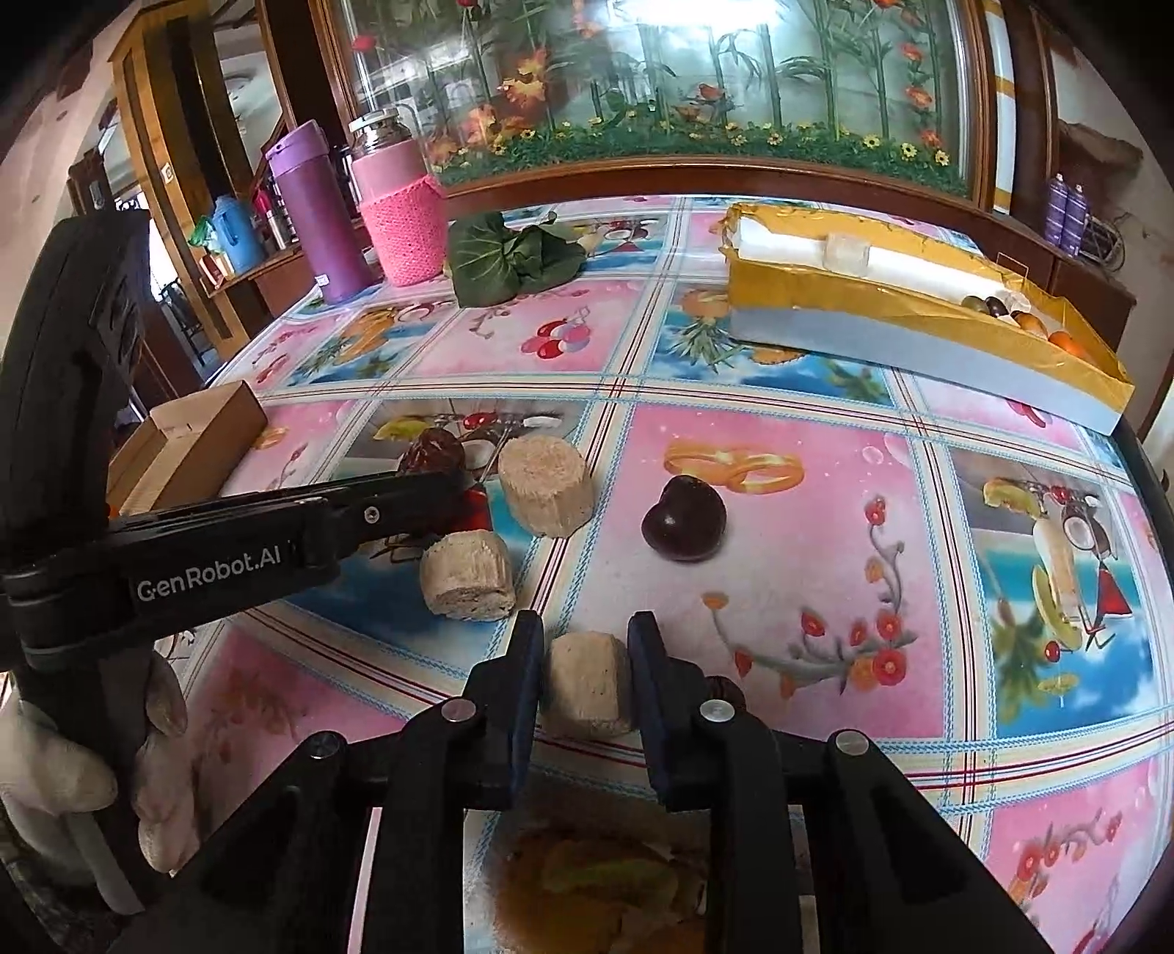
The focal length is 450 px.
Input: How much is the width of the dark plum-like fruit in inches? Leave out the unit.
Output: 1.0
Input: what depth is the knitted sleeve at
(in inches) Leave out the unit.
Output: 12.7
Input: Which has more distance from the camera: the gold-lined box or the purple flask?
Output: purple flask
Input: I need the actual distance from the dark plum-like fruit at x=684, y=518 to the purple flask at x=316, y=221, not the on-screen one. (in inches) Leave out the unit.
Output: 19.2
